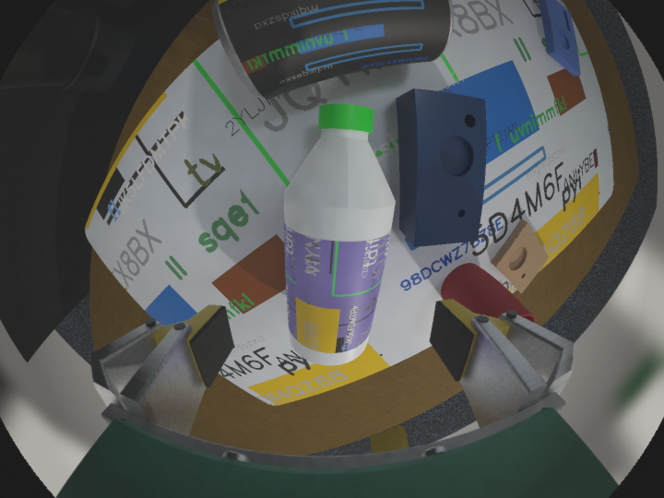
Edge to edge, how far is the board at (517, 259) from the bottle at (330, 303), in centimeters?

roughly 13.0 centimetres

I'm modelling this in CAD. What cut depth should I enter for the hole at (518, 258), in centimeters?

roughly 0.5 centimetres

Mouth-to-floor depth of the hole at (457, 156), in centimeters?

roughly 0.5 centimetres

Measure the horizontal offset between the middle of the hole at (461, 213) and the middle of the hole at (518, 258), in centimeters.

roughly 11.9 centimetres

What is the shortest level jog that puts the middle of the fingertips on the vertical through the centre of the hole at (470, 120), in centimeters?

roughly 12.9 centimetres

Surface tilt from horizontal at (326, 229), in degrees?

roughly 14 degrees

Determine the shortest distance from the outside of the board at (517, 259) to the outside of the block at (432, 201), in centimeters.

roughly 6.7 centimetres

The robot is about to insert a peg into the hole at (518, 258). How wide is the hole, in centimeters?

roughly 2.8 centimetres

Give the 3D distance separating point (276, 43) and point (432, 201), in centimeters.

roughly 12.2 centimetres

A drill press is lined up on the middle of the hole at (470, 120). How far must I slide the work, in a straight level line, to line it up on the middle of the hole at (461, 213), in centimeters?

roughly 6.2 centimetres

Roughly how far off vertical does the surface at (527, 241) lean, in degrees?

roughly 89 degrees

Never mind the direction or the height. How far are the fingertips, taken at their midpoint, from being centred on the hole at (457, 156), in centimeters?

roughly 10.6 centimetres

